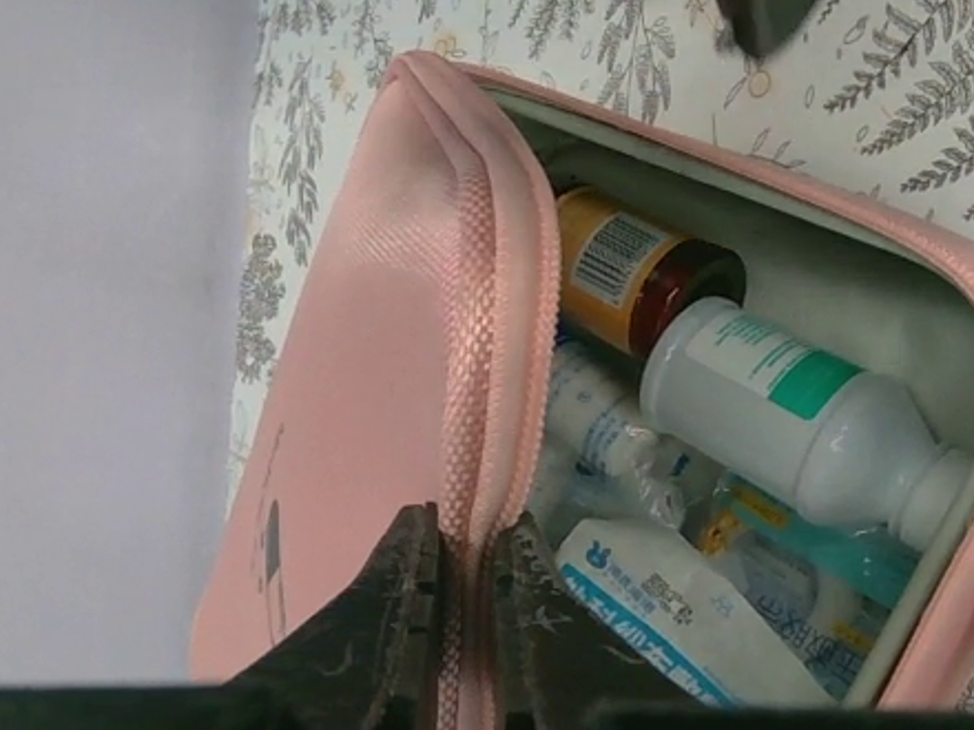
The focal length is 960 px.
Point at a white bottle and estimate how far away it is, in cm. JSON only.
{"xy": [811, 423], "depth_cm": 24.6}
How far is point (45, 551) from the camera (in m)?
0.480
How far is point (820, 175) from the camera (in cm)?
30.4
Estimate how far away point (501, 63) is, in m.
0.395
